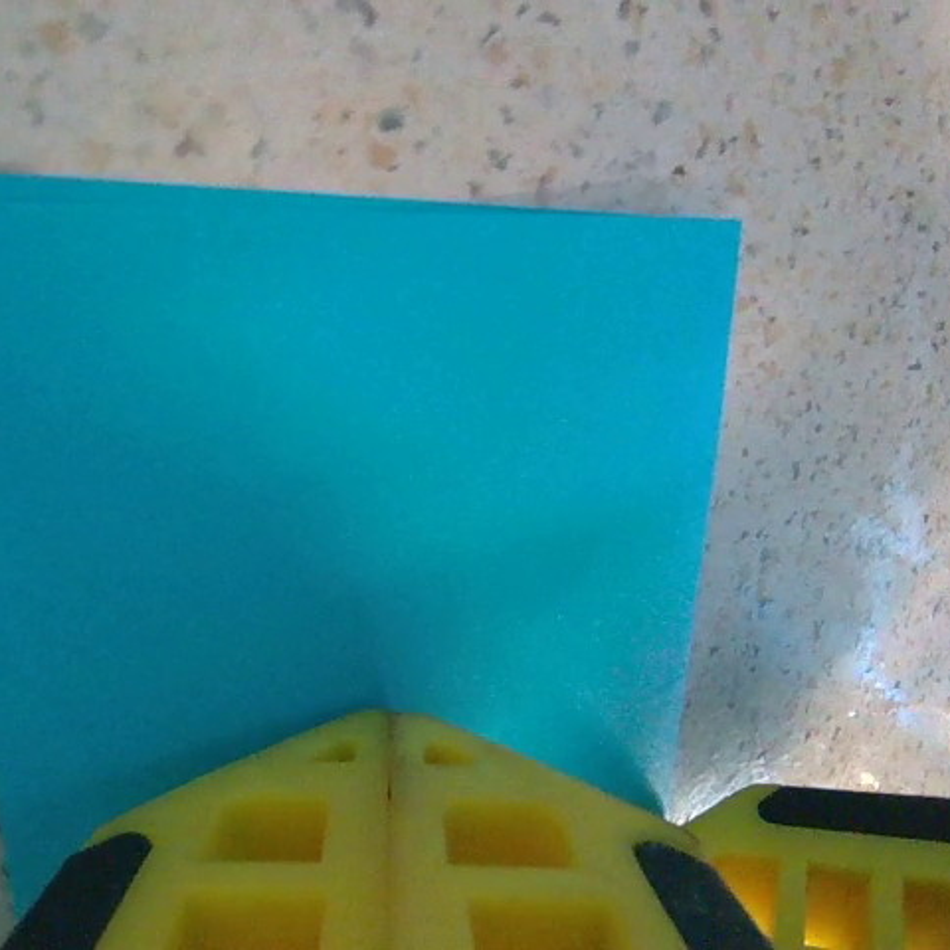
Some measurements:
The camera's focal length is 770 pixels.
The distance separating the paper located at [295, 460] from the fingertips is 3.9 centimeters.
